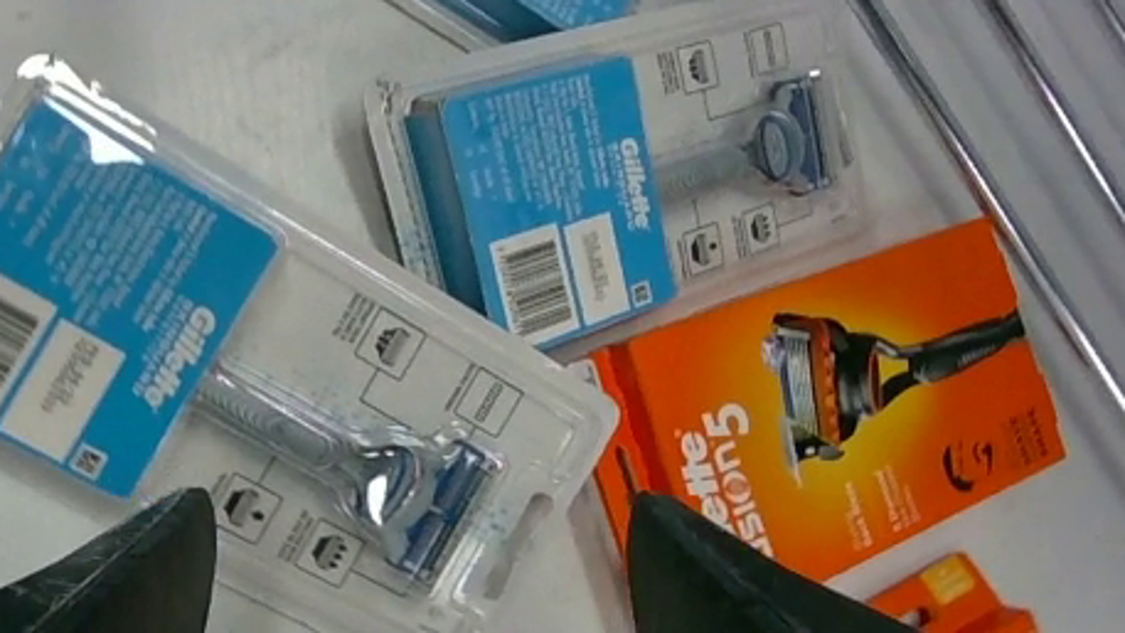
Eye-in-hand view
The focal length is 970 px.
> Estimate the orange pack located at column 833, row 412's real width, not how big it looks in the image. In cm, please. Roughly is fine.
10 cm
